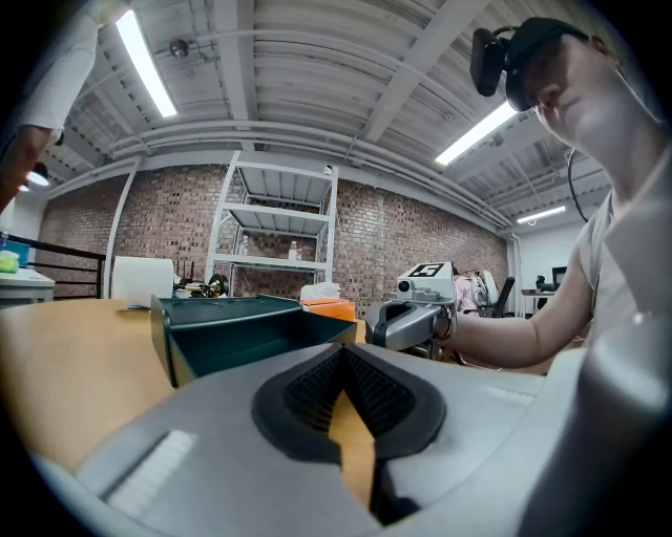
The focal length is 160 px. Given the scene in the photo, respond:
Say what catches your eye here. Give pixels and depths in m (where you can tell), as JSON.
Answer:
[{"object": "tissue box", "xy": [329, 306]}, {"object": "green box", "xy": [247, 330], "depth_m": 0.254}]

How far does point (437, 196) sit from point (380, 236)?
1.637m

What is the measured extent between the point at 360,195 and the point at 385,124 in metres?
0.984

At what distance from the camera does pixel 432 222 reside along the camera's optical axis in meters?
2.514

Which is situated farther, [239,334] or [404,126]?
[404,126]

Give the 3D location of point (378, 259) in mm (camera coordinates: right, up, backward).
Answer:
(551, 88, -2099)

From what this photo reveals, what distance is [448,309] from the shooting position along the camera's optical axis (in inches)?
7.12

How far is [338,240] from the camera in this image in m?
1.974

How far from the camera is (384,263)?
212.3cm

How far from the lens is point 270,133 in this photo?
57.66 inches

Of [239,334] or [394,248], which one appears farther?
[394,248]

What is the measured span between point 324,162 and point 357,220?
0.979 metres

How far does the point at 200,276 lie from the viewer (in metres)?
1.417

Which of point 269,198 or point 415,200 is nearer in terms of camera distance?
point 269,198

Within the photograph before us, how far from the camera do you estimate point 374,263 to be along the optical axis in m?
2.075

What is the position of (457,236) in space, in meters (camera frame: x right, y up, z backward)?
(2.395, 0.595, -2.715)

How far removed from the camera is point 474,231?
116.10 inches

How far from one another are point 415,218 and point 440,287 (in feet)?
8.574
